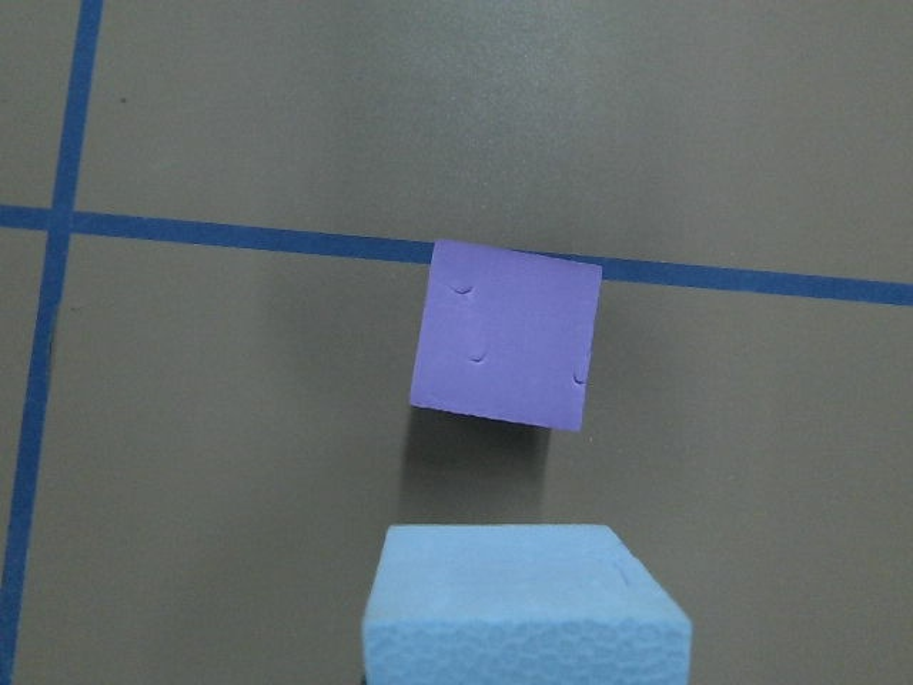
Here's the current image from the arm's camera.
> A laser rangefinder at the camera fires one pulse that strikes both the blue block at <474, 605> and the purple block at <505, 338>. Does the reflection off the blue block at <474, 605> come back earlier?
Options: yes | no
yes
> Reading the image from its top edge downward, does the purple block at <505, 338> come before the blue block at <474, 605>?
Options: yes | no
yes
